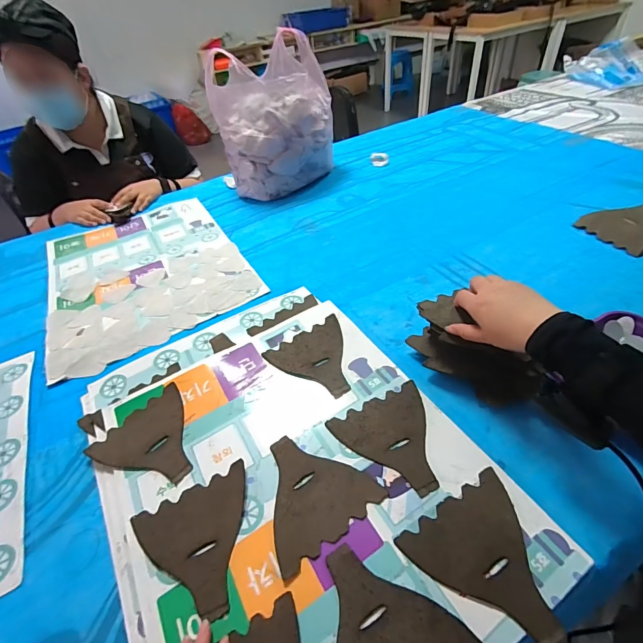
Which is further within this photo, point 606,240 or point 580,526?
point 606,240

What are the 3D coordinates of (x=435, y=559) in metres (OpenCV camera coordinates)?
(0.112, 0.233, 0.350)

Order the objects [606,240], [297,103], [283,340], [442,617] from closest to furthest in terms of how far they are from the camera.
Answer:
[442,617] < [283,340] < [606,240] < [297,103]

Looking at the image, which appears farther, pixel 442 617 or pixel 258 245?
pixel 258 245

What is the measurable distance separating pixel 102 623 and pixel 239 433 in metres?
0.216

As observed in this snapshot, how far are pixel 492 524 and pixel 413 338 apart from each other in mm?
253

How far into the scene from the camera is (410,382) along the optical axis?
493 mm

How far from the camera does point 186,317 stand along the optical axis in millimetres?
644

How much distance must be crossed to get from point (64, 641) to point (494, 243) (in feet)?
2.689

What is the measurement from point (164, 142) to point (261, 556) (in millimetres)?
1179

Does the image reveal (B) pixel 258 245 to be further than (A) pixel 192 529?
Yes

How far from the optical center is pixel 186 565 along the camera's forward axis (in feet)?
1.222

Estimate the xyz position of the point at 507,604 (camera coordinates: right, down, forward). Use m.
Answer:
(0.167, 0.253, 0.318)

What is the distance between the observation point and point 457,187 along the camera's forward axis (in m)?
0.871

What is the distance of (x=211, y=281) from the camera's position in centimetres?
72.1

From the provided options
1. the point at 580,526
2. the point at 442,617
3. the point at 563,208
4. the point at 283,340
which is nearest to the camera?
the point at 442,617

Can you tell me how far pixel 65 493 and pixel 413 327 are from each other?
20.51 inches

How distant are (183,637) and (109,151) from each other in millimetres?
1214

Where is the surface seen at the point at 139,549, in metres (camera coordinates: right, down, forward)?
(-0.194, 0.243, 0.387)

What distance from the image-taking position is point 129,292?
0.714 m

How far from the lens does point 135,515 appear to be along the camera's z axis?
0.410m

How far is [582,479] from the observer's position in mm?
394

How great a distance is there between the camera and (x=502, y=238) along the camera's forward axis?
27.94 inches
